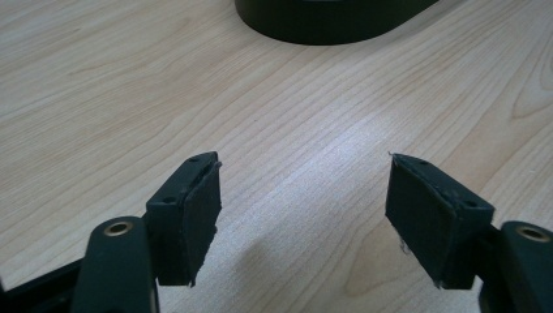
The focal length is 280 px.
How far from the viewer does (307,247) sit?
120 mm

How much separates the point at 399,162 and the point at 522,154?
9.0 cm

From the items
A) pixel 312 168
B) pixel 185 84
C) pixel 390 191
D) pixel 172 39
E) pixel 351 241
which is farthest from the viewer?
pixel 172 39

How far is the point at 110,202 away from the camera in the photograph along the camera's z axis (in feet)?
0.463

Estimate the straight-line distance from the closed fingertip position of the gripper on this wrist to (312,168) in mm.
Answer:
29

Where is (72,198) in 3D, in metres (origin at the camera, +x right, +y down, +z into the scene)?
(-0.105, 0.022, 0.144)

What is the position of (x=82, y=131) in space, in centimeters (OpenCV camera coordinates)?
(-11.8, -1.6, 17.1)

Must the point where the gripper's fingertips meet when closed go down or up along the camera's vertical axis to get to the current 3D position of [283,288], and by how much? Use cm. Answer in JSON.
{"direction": "down", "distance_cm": 4.5}

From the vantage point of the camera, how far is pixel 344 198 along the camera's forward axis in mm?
131

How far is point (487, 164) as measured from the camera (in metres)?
0.134

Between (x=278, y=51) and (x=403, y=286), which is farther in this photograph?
(x=278, y=51)

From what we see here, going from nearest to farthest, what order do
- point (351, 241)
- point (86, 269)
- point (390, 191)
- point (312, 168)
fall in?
1. point (86, 269)
2. point (390, 191)
3. point (351, 241)
4. point (312, 168)

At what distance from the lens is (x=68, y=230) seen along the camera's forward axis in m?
0.135

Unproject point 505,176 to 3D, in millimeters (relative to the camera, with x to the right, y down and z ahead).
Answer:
(106, 9, 130)

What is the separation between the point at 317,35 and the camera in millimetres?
191

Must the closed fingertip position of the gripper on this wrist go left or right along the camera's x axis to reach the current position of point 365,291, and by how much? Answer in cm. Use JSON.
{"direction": "right", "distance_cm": 2.5}

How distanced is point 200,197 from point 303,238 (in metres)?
0.059

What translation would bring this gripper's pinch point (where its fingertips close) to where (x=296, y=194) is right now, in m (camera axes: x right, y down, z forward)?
(0.000, 0.011, 0.021)

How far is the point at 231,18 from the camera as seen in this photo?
0.225m

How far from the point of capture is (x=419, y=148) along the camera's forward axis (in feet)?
0.468

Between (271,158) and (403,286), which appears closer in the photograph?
(403,286)

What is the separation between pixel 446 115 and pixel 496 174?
0.128 ft

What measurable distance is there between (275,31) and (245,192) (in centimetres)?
12.3

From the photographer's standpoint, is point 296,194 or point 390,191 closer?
point 390,191

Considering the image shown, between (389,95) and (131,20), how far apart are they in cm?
21.8

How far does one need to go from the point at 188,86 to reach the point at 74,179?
0.084 m

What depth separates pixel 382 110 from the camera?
0.159 metres
